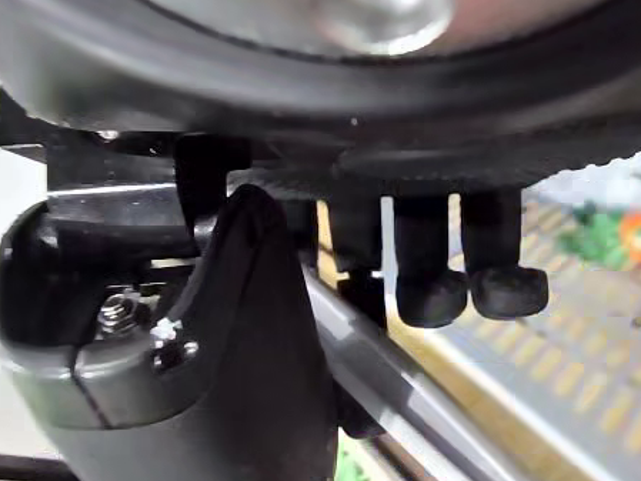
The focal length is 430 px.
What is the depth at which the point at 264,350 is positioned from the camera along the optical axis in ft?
0.210

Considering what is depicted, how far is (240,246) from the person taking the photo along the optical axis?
61 mm

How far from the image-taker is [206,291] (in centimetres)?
5.3

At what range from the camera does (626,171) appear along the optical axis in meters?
0.309

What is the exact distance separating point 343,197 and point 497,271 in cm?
6.4

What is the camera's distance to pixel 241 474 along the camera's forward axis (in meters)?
0.063

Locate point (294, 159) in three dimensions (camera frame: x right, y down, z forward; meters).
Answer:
(-0.004, -0.012, 0.066)

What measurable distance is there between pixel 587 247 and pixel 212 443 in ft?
1.132

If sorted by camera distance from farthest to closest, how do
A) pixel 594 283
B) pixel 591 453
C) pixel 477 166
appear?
pixel 594 283 → pixel 591 453 → pixel 477 166

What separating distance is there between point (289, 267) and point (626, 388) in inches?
10.39

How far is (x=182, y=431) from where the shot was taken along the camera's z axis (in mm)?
54

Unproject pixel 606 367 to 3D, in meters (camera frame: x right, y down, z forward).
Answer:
(0.176, 0.078, 0.254)

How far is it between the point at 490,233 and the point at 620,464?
0.592 feet

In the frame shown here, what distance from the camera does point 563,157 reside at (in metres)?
0.066

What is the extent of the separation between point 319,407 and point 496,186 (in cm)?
5.8

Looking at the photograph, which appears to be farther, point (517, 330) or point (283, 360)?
point (517, 330)

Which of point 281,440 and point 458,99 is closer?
point 458,99

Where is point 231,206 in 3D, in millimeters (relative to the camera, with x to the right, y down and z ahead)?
(-13, -5, 63)

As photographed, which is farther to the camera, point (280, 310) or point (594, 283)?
point (594, 283)

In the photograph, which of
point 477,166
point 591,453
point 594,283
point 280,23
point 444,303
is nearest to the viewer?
point 280,23

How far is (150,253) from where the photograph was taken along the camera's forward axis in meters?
0.062

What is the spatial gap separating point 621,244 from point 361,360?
0.963 feet

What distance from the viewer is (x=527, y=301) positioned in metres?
0.125
